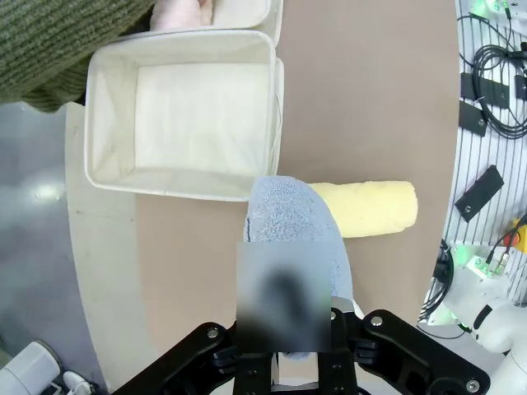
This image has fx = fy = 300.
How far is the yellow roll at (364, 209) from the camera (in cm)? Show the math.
Physical size ~ 8.1 cm
Edges: (363, 182), (365, 235)
Size in the image = sqrt((365 - 363)**2 + (235 - 182)**2) = 53 px
Distance = focal length * physical size / size in the image = 300 * 8.1 / 53 = 45.8 cm
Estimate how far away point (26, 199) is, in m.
1.654
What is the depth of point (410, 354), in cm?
8.0
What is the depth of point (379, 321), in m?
0.100
